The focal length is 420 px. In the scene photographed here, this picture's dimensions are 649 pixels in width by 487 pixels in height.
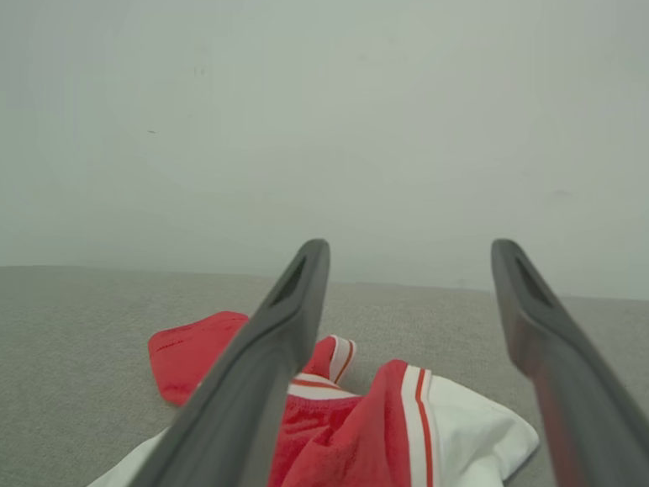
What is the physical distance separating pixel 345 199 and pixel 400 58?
0.749 ft

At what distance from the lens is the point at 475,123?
548 millimetres

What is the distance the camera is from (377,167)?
62.2 cm

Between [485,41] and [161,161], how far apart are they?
55.2 cm

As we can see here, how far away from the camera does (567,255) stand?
1.879 feet

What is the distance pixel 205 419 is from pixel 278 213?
2.120 ft

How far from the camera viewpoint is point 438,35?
0.52m

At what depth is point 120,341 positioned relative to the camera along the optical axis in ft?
1.39

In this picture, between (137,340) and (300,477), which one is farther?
(137,340)

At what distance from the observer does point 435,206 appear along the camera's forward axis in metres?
0.61

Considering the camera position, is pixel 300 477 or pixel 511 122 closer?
pixel 300 477

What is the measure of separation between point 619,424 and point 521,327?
1.03 inches

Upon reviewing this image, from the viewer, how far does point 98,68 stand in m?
0.72

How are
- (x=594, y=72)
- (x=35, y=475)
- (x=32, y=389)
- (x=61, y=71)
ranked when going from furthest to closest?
(x=61, y=71), (x=594, y=72), (x=32, y=389), (x=35, y=475)

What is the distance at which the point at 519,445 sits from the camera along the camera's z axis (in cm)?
23.5

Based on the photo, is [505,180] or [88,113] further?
[88,113]

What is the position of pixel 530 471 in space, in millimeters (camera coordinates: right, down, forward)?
(125, 142, 235)

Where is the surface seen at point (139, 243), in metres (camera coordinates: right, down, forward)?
(-0.334, -0.002, 0.830)

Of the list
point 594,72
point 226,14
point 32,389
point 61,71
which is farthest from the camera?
point 61,71

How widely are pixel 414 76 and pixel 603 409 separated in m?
0.57

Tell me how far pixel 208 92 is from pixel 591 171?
588mm

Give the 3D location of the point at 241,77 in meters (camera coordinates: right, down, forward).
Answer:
(-0.122, -0.251, 0.641)

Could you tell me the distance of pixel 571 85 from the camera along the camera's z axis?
48.7 cm
